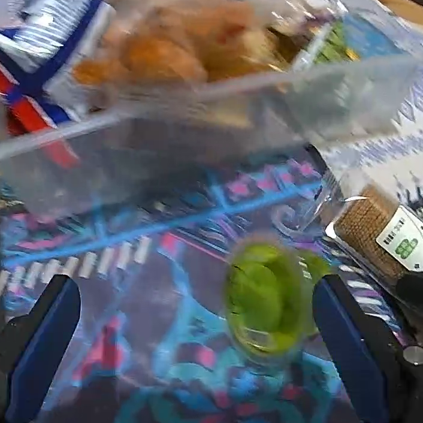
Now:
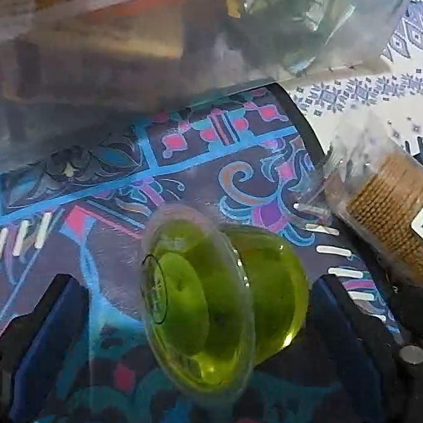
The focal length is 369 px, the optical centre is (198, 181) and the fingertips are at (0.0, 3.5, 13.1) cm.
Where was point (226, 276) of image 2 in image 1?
[294, 277]
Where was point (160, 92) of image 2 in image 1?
[227, 150]
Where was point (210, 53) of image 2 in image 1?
[261, 119]
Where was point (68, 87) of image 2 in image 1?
[166, 146]
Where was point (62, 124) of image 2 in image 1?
[150, 170]
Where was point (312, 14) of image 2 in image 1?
[340, 92]
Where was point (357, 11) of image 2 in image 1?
[375, 85]
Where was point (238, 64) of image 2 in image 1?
[282, 129]
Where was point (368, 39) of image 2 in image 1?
[381, 108]
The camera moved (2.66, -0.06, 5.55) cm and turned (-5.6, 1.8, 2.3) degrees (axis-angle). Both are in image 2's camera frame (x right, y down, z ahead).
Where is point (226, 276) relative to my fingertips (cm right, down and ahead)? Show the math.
Match in image 1: (294, 277)
Lens distortion: too large to triangulate
Depth by eye ~ 8.6 cm
Right of the camera = (x - centre x) * depth / focal length = (226 - 198) * 8.6 / 369 = 0.7 cm
Down from the camera = (y - centre y) * depth / focal length = (276 - 181) * 8.6 / 369 = 2.2 cm
From the fingertips = (right, down, depth) - fingertips = (0.7, 2.2, 8.6) - (0.0, 3.5, 13.1) = (0.7, -1.3, -4.5) cm
Between the fingers? no
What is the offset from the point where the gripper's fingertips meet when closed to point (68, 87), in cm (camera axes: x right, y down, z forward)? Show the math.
Match in image 1: (166, 146)
Lens distortion: too large to triangulate
Depth by eye ~ 12.2 cm
Right of the camera ~ -4.6 cm
Down from the camera ~ -3.3 cm
From the fingertips = (right, down, depth) - fingertips = (-4.6, -3.3, 12.2) - (0.0, 3.5, 13.1) = (-4.6, -6.8, -0.9) cm
Between the fingers? no
